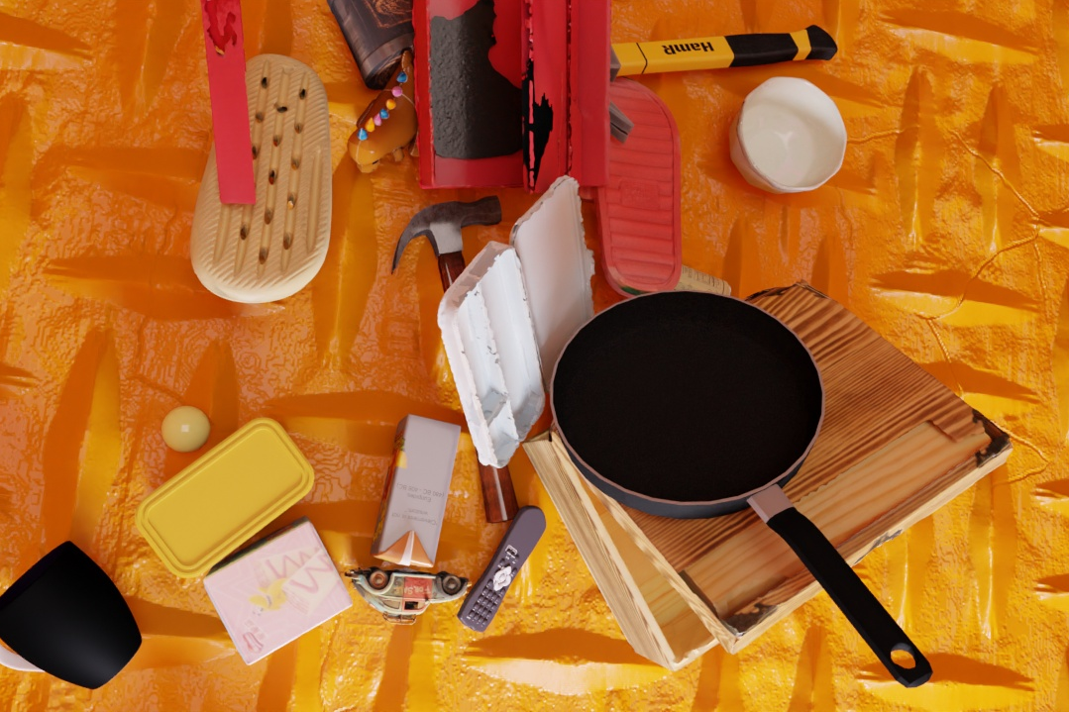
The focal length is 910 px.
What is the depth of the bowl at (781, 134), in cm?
91.8
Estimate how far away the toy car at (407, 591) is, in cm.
79.5
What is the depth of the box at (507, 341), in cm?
77.2
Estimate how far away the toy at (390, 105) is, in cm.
81.5
